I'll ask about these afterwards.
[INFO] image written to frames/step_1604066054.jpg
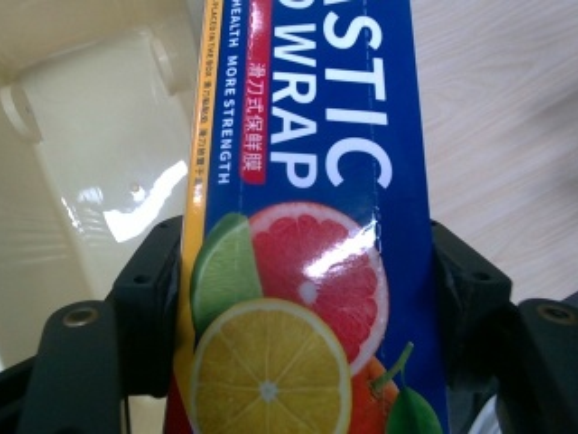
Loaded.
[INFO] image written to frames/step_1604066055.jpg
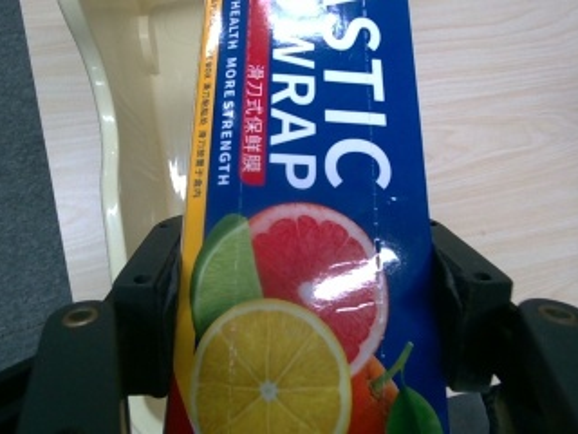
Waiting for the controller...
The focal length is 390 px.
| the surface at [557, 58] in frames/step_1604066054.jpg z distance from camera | 454 mm |
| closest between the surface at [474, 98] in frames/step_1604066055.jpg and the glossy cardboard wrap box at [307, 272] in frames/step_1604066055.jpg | the glossy cardboard wrap box at [307, 272] in frames/step_1604066055.jpg |
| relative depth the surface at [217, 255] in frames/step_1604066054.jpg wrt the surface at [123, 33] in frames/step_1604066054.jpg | -274 mm |
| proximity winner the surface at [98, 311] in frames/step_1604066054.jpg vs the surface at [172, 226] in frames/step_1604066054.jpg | the surface at [98, 311] in frames/step_1604066054.jpg |
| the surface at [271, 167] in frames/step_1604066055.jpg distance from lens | 89 mm |
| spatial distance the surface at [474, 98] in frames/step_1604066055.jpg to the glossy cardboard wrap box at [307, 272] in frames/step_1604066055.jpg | 415 mm |
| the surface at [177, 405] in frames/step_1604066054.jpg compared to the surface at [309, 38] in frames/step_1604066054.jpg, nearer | the surface at [177, 405] in frames/step_1604066054.jpg |
